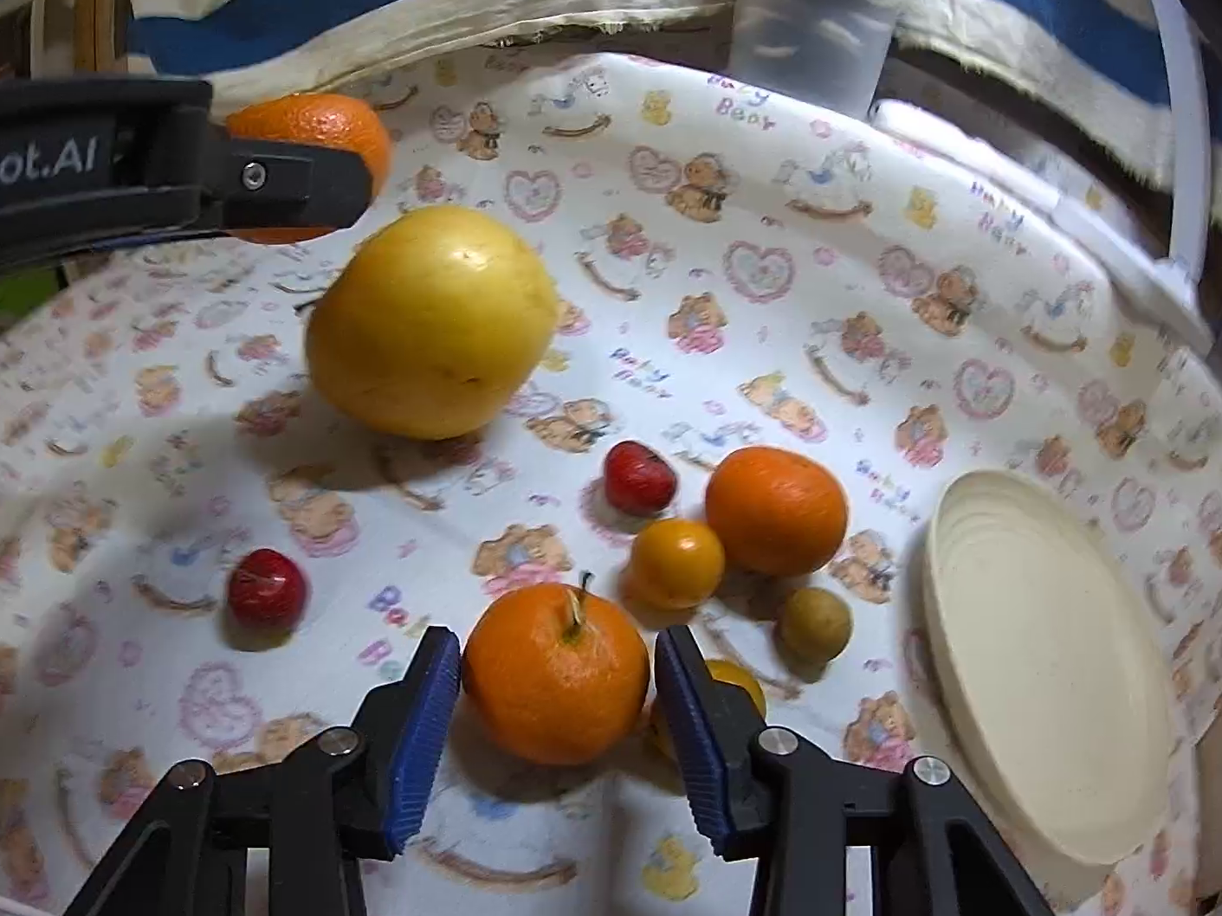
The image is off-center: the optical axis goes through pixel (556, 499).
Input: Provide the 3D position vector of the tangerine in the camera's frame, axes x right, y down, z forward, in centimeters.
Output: (6.5, 0.2, 15.0)
